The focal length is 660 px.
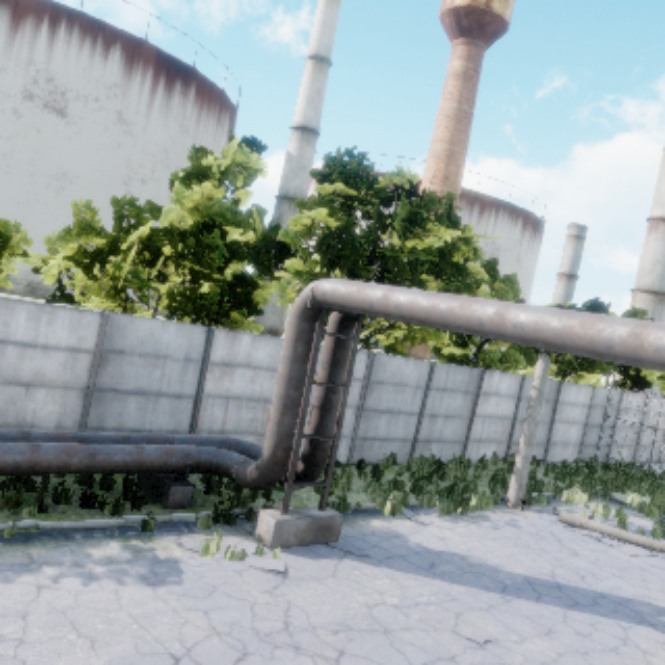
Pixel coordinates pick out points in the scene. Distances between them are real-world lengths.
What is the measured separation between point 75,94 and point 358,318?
231 feet

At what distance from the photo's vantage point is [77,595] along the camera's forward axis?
970 centimetres

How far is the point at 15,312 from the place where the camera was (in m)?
14.3

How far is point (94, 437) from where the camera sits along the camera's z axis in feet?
45.8

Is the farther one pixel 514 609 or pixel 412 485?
pixel 412 485

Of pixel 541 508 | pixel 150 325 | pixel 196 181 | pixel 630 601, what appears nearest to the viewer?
pixel 630 601

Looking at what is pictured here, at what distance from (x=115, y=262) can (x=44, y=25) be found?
64380 mm

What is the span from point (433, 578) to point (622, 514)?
10.5 metres

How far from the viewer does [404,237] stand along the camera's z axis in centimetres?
2142

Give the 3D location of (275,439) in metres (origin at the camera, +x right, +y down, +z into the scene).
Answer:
(-1.12, 2.16, 13.31)

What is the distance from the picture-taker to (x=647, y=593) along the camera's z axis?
14316mm

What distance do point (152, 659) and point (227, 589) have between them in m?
2.47

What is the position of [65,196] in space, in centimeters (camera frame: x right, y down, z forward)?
(-2889, -1467, 7391)

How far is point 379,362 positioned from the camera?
21.4 meters

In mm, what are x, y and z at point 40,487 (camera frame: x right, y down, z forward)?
(-5903, 3165, 13662)

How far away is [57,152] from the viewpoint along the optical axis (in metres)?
72.7

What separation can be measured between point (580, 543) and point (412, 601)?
7777 millimetres

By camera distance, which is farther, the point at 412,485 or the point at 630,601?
the point at 412,485

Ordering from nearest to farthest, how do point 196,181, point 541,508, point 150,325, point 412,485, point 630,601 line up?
point 630,601 → point 150,325 → point 412,485 → point 541,508 → point 196,181

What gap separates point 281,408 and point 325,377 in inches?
48.5

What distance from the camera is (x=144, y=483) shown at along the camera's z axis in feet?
48.9

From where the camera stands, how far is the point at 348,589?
11639mm

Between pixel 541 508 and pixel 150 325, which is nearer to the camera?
pixel 150 325
